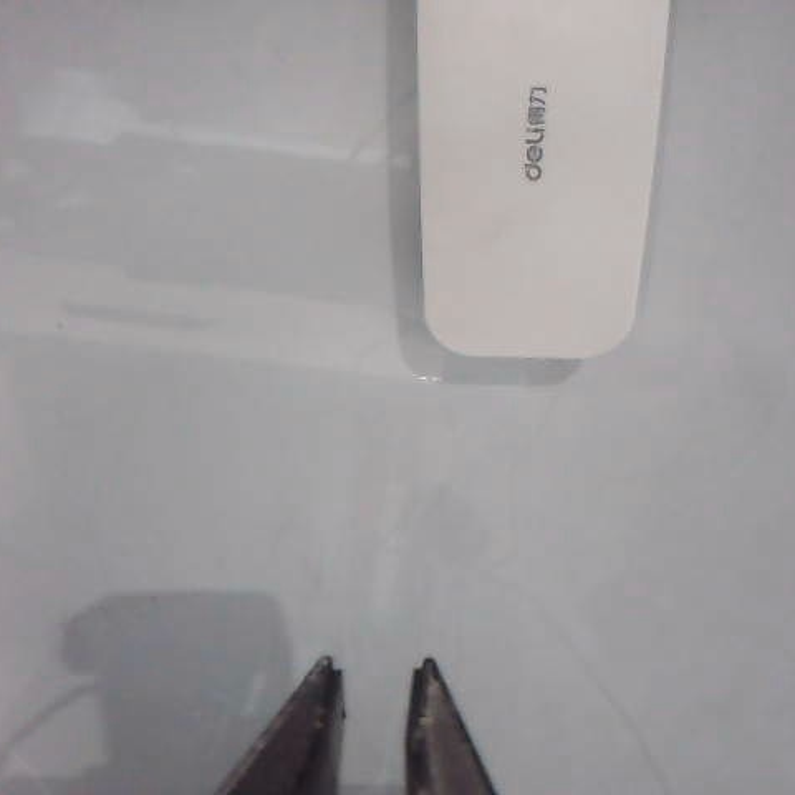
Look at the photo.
camera to the whiteboard eraser near 535,174 distance pls
Answer in centimetres. Reply in plain English. Answer: 19.7 centimeters or so.
From the wrist camera view, is the whiteboard eraser near 535,174 on the gripper's left side? True or false? Answer: false
